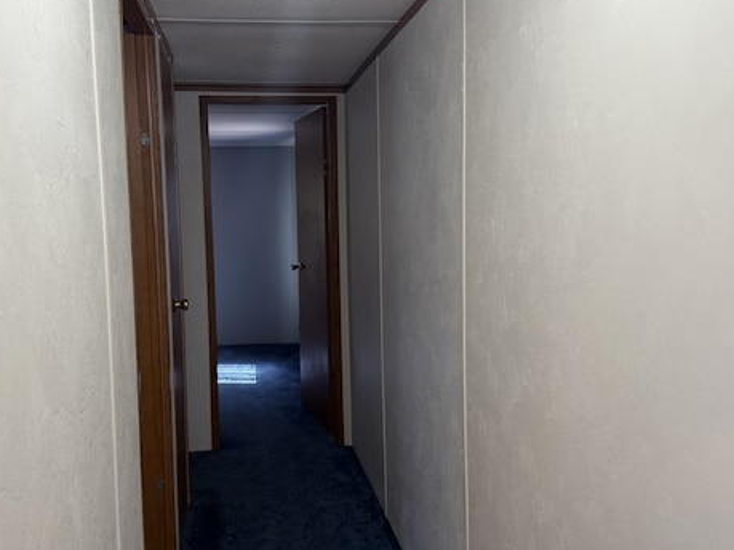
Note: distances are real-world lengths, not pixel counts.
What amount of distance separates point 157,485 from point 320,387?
203cm

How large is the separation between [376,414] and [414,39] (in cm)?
185

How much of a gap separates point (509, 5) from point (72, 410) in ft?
4.31

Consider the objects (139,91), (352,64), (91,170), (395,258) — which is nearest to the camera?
(91,170)

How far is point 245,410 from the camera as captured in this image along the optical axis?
484cm

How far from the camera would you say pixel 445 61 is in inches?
82.0

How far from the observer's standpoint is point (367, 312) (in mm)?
3525

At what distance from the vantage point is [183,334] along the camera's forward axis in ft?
11.4

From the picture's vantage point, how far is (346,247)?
4056 millimetres

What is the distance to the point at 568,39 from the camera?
4.40 ft

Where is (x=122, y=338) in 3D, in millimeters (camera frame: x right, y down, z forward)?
(-602, 156, 1584)

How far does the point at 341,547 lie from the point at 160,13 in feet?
7.62

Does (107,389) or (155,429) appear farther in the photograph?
(155,429)

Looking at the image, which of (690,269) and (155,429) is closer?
(690,269)

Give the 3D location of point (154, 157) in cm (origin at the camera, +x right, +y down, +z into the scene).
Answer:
(-81, -45, 247)

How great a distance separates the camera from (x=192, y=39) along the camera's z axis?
277 cm

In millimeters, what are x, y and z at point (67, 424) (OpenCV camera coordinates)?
(-516, 258, 1105)

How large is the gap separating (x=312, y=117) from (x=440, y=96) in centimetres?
222

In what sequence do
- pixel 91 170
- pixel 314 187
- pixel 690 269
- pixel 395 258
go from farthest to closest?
pixel 314 187
pixel 395 258
pixel 91 170
pixel 690 269

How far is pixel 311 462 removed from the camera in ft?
12.7

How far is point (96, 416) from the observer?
51.5 inches

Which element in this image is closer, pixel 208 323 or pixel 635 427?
pixel 635 427

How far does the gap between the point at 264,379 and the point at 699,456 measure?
4.92m
